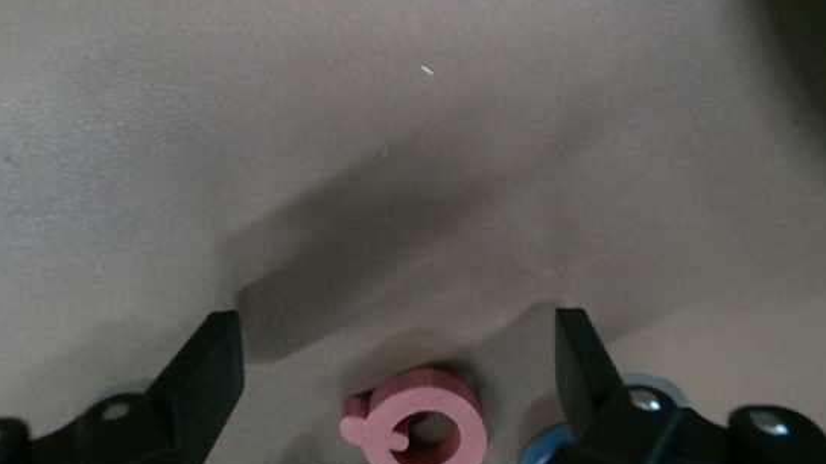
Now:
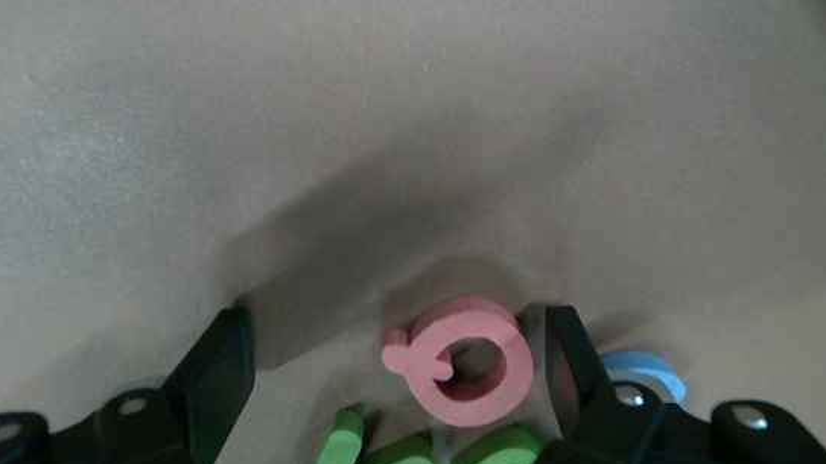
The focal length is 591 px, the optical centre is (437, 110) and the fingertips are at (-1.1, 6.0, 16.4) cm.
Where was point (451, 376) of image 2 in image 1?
[406, 446]
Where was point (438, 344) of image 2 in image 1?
[395, 417]
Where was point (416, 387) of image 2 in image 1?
[372, 457]
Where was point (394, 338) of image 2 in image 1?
[353, 409]
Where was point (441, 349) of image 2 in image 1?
[397, 421]
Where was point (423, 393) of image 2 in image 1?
[380, 463]
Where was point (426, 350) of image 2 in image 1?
[383, 423]
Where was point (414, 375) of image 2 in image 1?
[371, 445]
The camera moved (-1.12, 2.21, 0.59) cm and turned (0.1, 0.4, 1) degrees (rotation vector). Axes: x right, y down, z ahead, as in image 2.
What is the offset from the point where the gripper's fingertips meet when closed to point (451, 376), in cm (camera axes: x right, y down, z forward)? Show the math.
Match in image 1: (406, 446)
Lens distortion: small
Without the rotation = (406, 446) rotated by (-0.1, -0.4, -1) degrees = (408, 448)
Shift in y = 448 − 376 = 72 px
Pixels from centre = 448 − 110 = 338 px
Depth = (focal length × move down − pixels from centre × move ahead) / shift = (591 × 2.21 − 338 × 0.59) / 72 = (1306.11 − 199.42) / 72 = 1106.69 / 72 = 15.4 cm
Right of the camera = (x − centre x) × depth / focal length = (451 − 437) × 15.4 / 591 = 0.4 cm
Down from the camera = (y − centre y) × depth / focal length = (376 − 110) × 15.4 / 591 = 6.9 cm
From the fingertips = (right, down, depth) − fingertips = (0.4, 6.9, 15.4) − (-1.1, 6.0, 16.4) = (1.5, 0.9, -1.0) cm
Would closing now pinch that exact spot? yes
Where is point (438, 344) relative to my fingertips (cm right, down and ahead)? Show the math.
Match in image 1: (395, 417)
Lens distortion: small
Without the rotation = (395, 417) rotated by (-0.1, -0.4, -1) degrees = (396, 419)
Shift in y = 419 − 344 = 75 px
Pixels from centre = 419 − 110 = 309 px
Depth = (focal length × move down − pixels from centre × move ahead) / shift = (591 × 2.21 − 309 × 0.59) / 75 = (1306.11 − 182.31) / 75 = 1123.8 / 75 = 15.0 cm
Right of the camera = (x − centre x) × depth / focal length = (438 − 437) × 15.0 / 591 = 0.0 cm
Down from the camera = (y − centre y) × depth / focal length = (344 − 110) × 15.0 / 591 = 5.9 cm
From the fingertips = (right, down, depth) − fingertips = (0.0, 5.9, 15.0) − (-1.1, 6.0, 16.4) = (1.1, -0.1, -1.4) cm
Would closing now pinch that exact spot? yes
